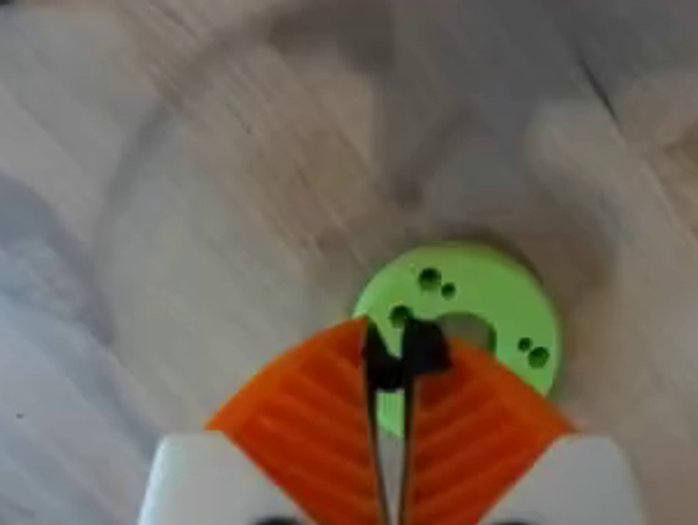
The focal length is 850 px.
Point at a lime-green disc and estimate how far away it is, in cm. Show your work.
Location: (488, 313)
Opposite edges: (373, 282), (558, 331)
Size in the image = √((558 - 373)² + (331 - 282)²) = 191 px
Actual size ≈ 8.0 cm
Distance from the camera = focal length × actual size / size in the image = 850 × 8.0 / 191 = 35.6 cm
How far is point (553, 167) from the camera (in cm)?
35.2
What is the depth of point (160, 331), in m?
0.366
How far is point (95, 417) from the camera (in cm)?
37.7
